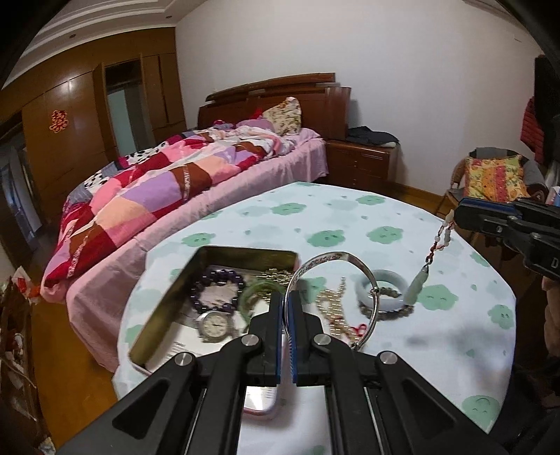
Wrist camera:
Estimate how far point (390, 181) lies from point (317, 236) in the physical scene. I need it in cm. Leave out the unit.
150.3
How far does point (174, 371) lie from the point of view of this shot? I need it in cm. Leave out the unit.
5.6
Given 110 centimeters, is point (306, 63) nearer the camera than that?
no
